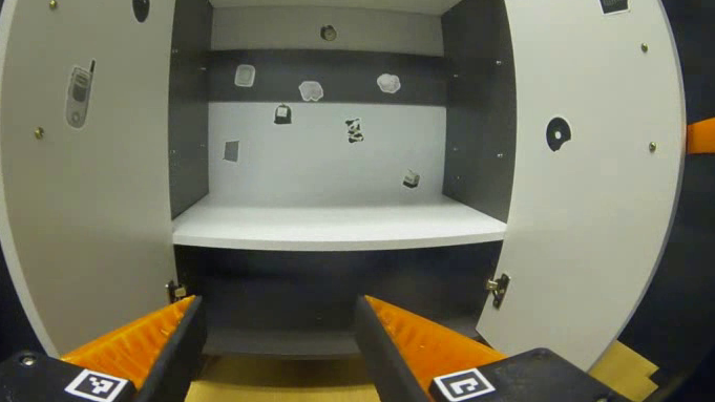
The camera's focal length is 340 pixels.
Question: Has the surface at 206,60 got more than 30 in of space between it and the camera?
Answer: nope

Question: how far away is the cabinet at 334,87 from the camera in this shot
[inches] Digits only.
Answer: 24.5

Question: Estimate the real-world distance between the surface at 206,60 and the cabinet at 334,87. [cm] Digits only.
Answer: 25.8

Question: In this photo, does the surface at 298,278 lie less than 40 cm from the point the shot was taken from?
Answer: nope

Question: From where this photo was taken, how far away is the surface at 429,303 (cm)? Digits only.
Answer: 57.4

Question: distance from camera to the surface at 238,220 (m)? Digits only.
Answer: 0.471

